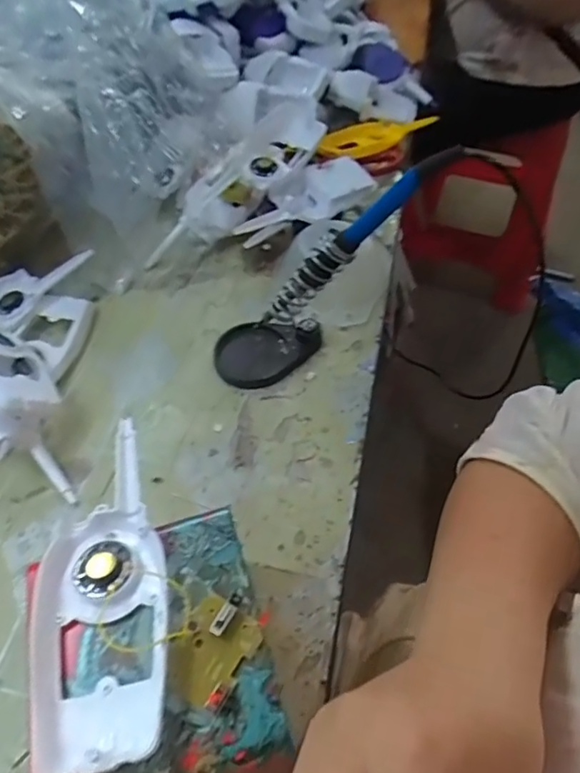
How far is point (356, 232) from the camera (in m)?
0.383
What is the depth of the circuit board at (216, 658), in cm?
24.9
